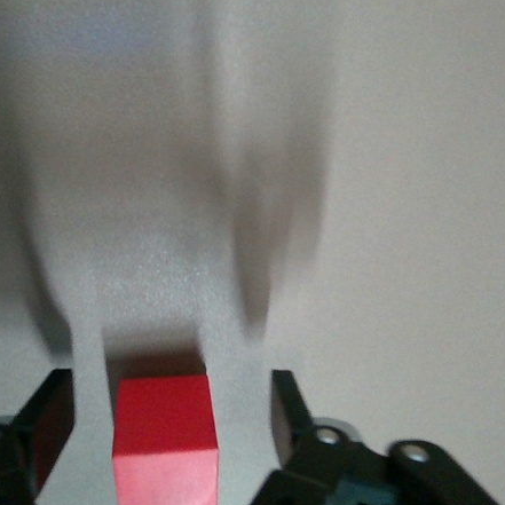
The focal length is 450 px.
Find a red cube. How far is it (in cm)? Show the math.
Location: (165, 440)
Edge pixels: (113, 442), (217, 442)
Span in pixels = 217 − 113 = 104 px
Real span ≈ 3.1 cm
Depth = focal length × real span / span in pixels = 450 × 3.1 / 104 = 13.4 cm
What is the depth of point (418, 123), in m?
0.14
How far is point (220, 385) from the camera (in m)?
0.18
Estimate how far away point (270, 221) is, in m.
0.15
